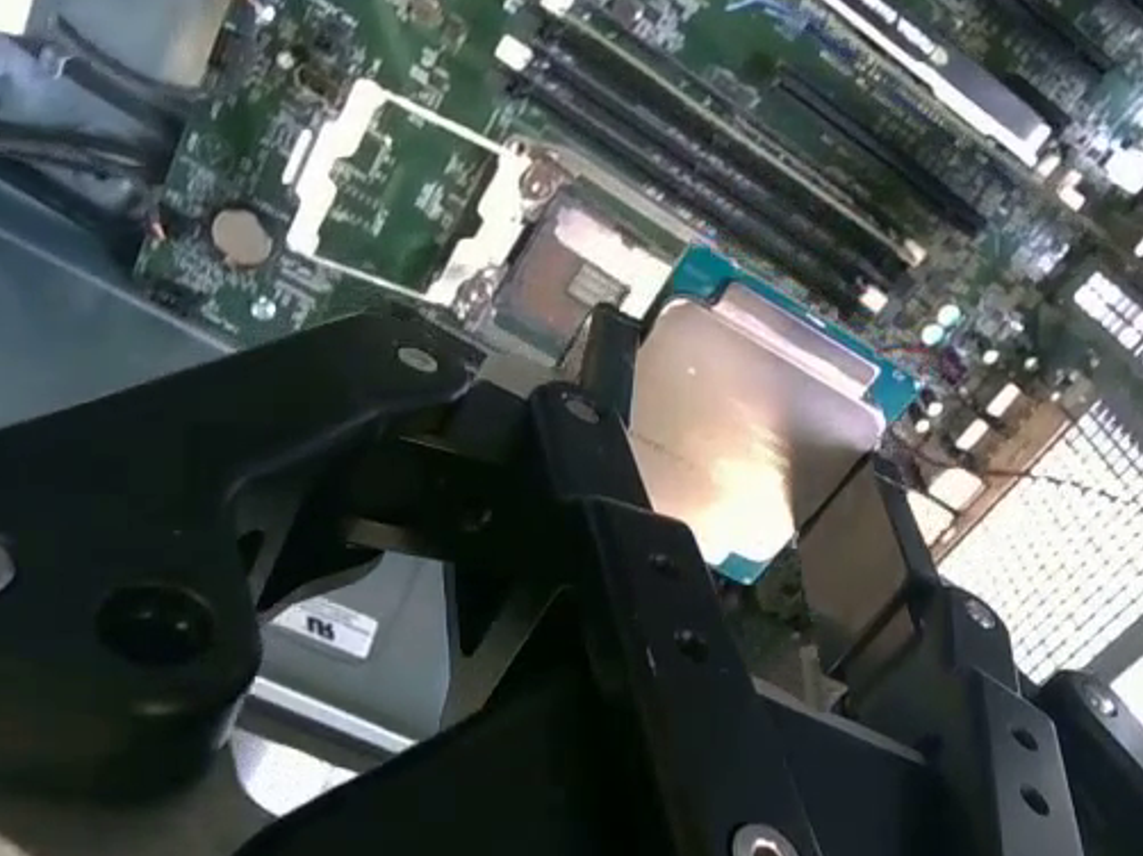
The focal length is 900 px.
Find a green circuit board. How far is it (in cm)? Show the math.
Pixel: (404, 3)
Edges: (187, 129), (1139, 129)
Size in the image = 1139 - 187 = 952 px
Actual size ≈ 32.4 cm
Distance from the camera = focal length · actual size / size in the image = 900 · 32.4 / 952 = 30.6 cm
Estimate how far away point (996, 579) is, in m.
0.315
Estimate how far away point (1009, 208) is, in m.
0.320
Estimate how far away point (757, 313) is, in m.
0.136
